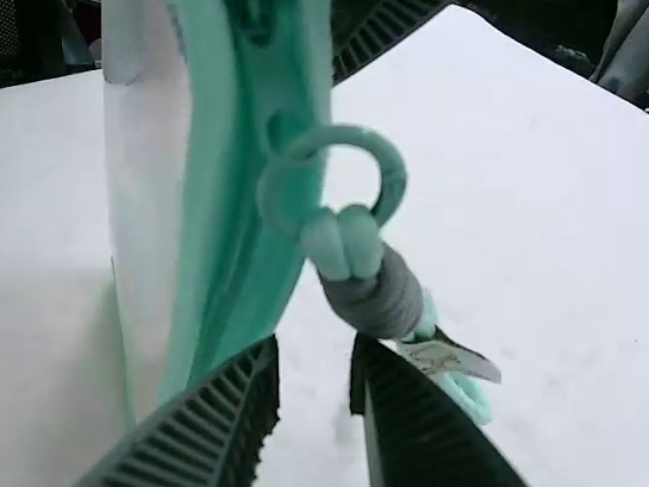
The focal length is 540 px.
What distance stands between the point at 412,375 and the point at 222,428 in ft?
0.138

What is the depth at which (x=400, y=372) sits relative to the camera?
0.385 ft

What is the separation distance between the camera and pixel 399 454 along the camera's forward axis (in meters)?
0.093

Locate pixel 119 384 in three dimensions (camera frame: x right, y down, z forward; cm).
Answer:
(-9.9, 6.8, 25.8)

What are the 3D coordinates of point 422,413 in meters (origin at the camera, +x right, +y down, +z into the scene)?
(0.018, 0.032, 0.103)

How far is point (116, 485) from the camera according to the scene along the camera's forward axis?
0.081 metres

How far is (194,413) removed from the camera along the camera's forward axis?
0.322ft

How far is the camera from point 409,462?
91mm

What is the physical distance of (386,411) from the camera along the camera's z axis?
10.5 centimetres

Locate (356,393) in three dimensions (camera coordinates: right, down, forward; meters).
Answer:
(0.007, 0.034, 0.123)

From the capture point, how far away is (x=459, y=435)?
0.315 ft

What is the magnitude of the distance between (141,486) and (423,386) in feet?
0.188

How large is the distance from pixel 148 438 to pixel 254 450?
0.82 inches

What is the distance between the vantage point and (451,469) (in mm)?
89

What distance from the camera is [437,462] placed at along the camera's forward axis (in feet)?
0.297
